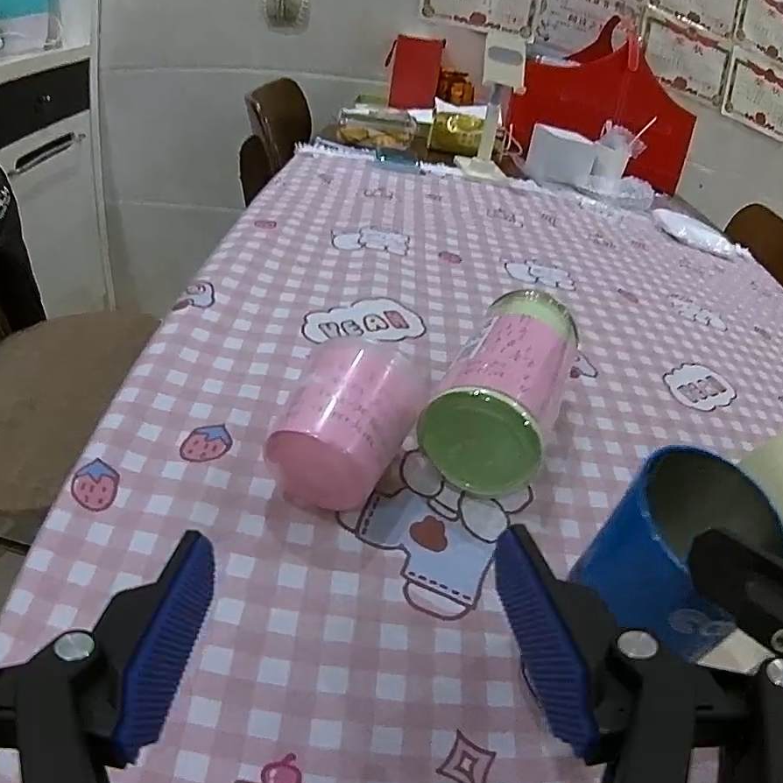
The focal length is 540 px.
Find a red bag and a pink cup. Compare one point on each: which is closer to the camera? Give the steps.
Red bag: at (608, 85), depth ≈ 89.8 cm
Pink cup: at (355, 409), depth ≈ 24.9 cm
Compare the depths: 24.9 < 89.8
Answer: pink cup
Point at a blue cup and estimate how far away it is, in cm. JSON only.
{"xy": [686, 492], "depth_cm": 16.6}
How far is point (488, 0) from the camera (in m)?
0.977
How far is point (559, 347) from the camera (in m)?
0.303
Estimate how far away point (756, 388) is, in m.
0.421
